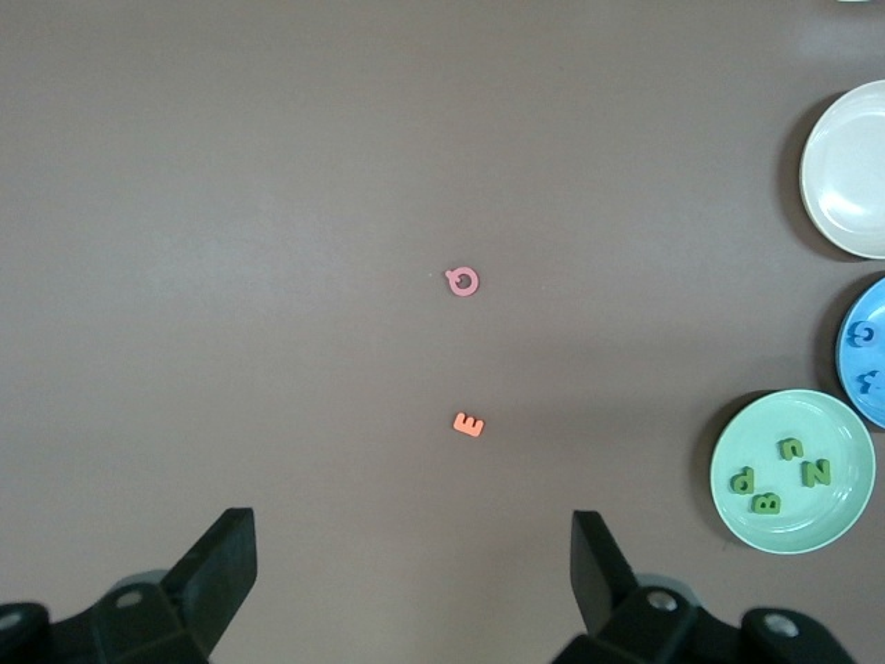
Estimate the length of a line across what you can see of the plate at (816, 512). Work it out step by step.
Real size ≈ 19.9 cm
Edge pixels: (793, 390), (793, 554)
Size in pixels = 554 - 390 = 164 px
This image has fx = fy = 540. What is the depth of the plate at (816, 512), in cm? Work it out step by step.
Distance from the camera = focal length · real size / size in pixels = 540 · 19.9 / 164 = 65.5 cm
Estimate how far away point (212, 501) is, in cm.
63.2
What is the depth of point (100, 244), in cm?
60.3
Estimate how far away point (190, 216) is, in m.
0.604
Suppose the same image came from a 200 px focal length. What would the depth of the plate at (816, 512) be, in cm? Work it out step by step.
Distance from the camera = focal length · real size / size in pixels = 200 · 19.9 / 164 = 24.3 cm
